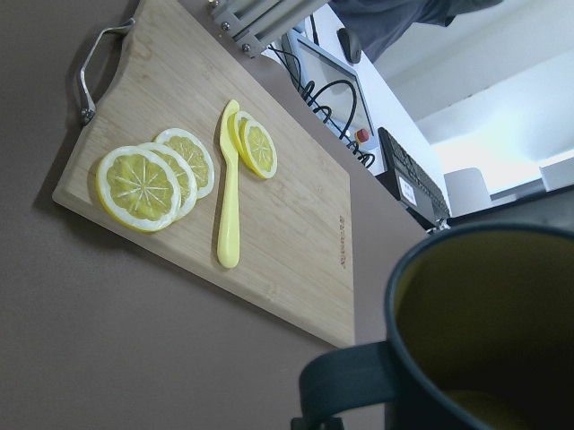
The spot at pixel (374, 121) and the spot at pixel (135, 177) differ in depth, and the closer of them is the spot at pixel (135, 177).
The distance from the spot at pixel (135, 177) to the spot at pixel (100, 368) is 11.7 cm.
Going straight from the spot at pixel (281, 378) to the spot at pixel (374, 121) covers 90.7 cm.
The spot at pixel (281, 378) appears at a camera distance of 35.8 cm.
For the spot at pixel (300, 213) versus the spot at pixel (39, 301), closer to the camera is the spot at pixel (39, 301).
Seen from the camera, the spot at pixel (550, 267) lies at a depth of 14.4 cm.
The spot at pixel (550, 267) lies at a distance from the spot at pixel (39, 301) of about 23.9 cm.
